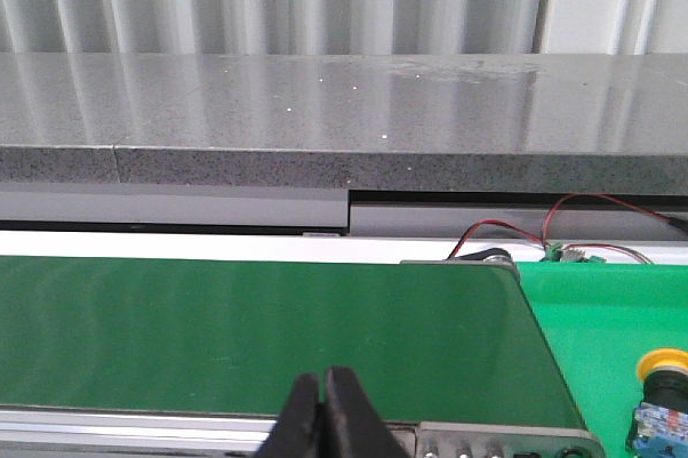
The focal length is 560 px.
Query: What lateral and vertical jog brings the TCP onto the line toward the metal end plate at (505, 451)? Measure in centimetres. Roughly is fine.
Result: Right by 8 centimeters; down by 10 centimeters
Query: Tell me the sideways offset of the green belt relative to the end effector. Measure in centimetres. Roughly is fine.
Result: Left by 5 centimeters
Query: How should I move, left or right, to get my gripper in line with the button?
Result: Right
